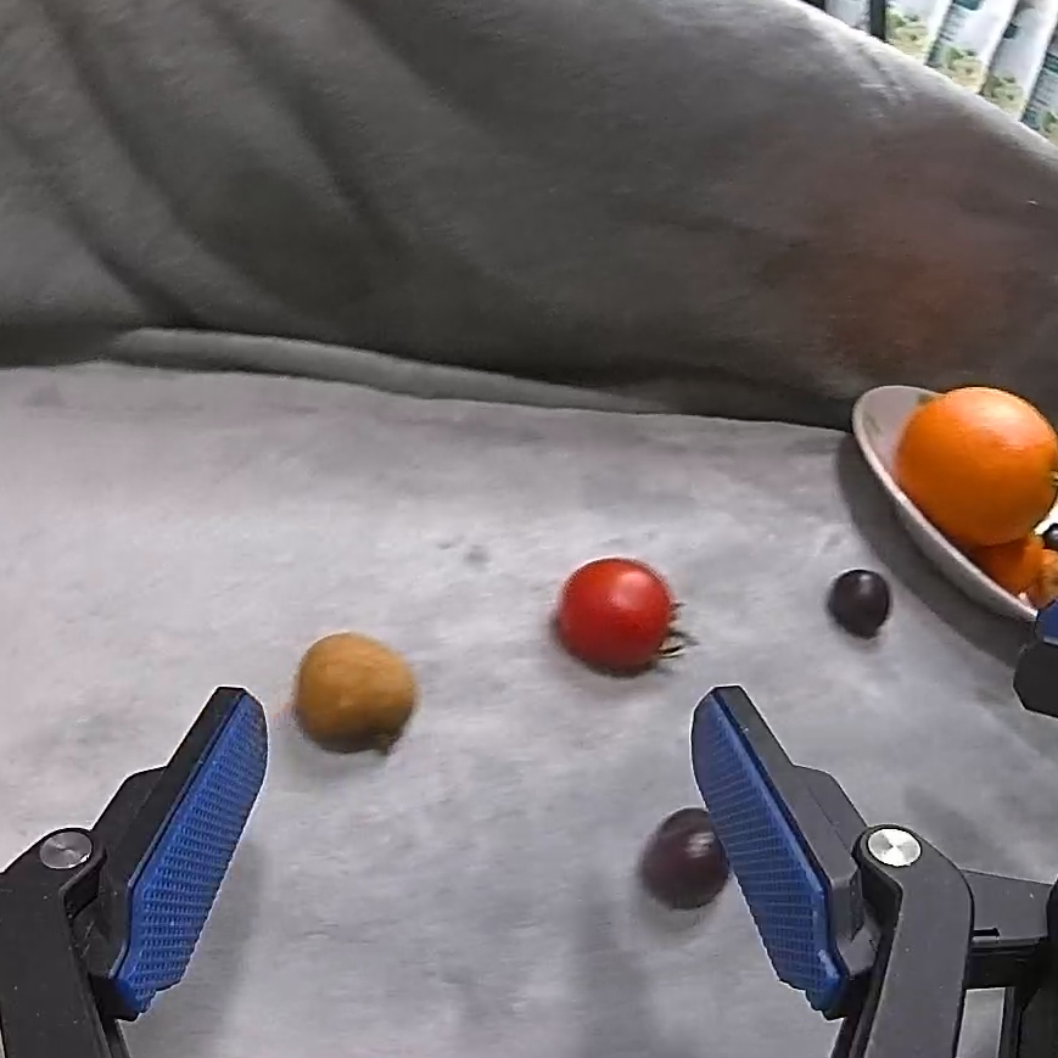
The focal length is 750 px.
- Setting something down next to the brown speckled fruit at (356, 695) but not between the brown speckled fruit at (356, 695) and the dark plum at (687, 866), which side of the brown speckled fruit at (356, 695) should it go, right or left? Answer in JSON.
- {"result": "left"}
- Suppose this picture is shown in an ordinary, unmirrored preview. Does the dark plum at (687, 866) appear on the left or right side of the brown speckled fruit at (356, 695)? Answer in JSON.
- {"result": "right"}
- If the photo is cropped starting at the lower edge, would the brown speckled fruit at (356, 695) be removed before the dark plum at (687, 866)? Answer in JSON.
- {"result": "no"}
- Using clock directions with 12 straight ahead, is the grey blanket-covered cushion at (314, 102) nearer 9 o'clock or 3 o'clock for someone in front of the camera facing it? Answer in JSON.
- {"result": "3 o'clock"}
